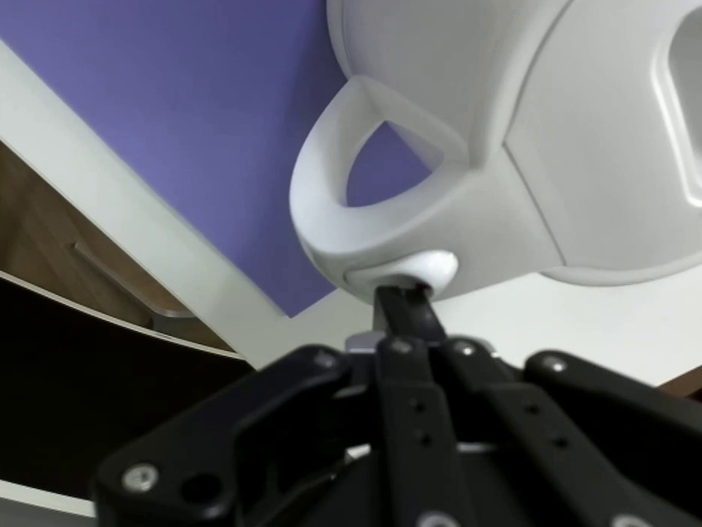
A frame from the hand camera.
Compute the depth of the small white switch at (439, 266) in camera coordinates. (Unit: m) Use a full sentence. -> By my estimate, the small white switch at (439, 266) is 0.166 m from the camera.
what is distance between the dark framed panel at (68, 388) and the small white switch at (439, 266)
(Unit: m) Use a full sentence. -> As the crow flies, the dark framed panel at (68, 388) to the small white switch at (439, 266) is 0.922 m.
Give me the range from the camera to the surface at (150, 103). (Unit: m) Use a full sentence. -> The surface at (150, 103) is at a depth of 0.294 m.
Depth of the dark framed panel at (68, 388) from the viewer? (Unit: m) Use a full sentence. -> The picture puts the dark framed panel at (68, 388) at a depth of 0.904 m.
